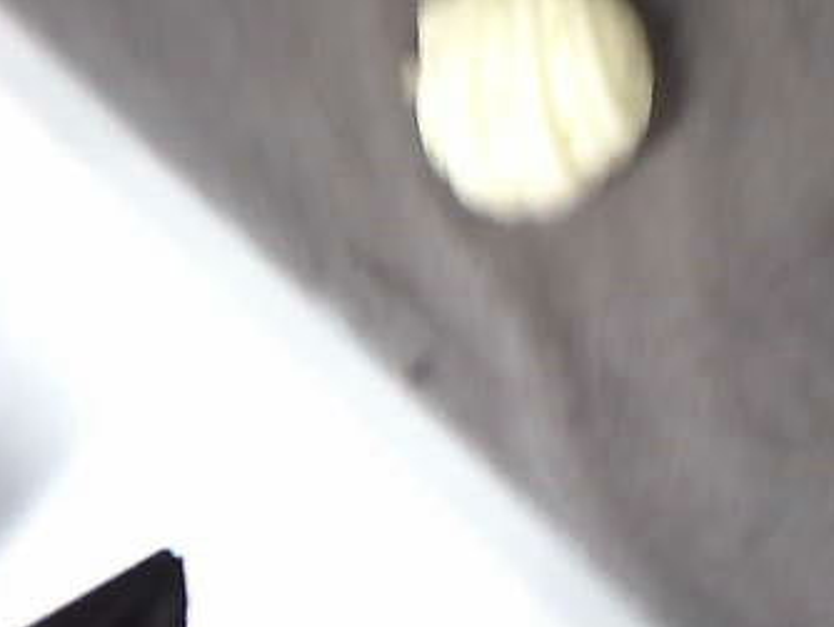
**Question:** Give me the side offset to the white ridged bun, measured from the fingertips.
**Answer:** 0.4 cm to the left, approximately.

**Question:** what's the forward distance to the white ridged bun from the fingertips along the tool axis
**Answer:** 13.6 cm along the approach axis.

